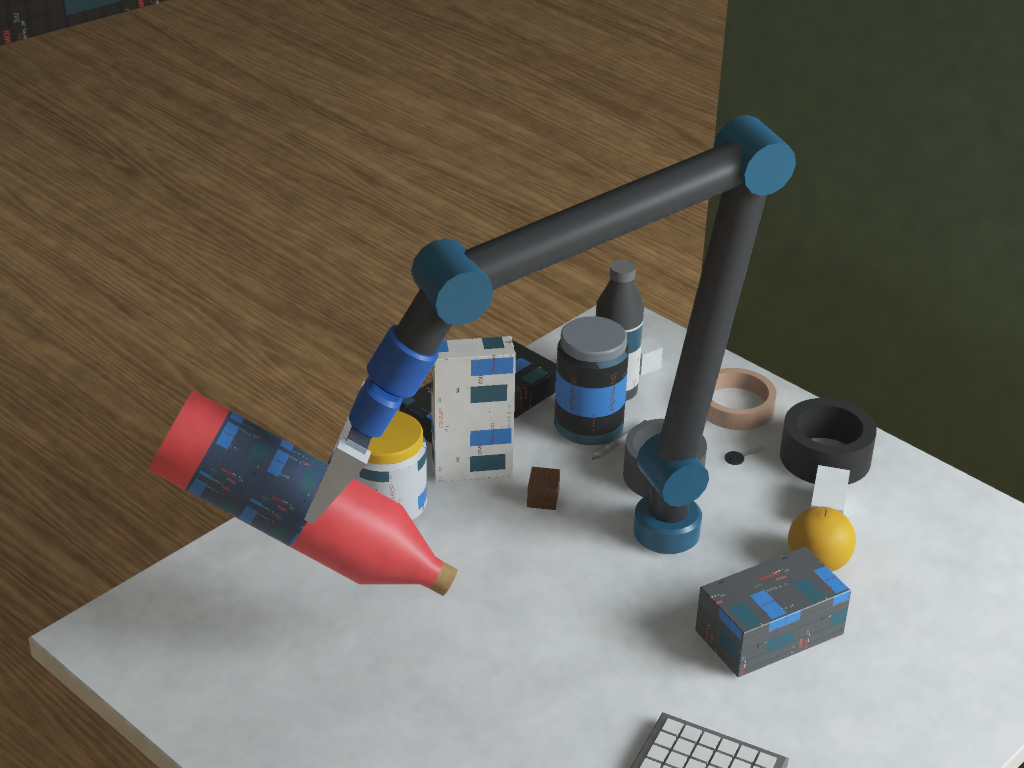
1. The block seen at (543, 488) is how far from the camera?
2.0 meters
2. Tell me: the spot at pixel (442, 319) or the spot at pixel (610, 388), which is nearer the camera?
The spot at pixel (442, 319)
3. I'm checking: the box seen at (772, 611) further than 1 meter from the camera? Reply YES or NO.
YES
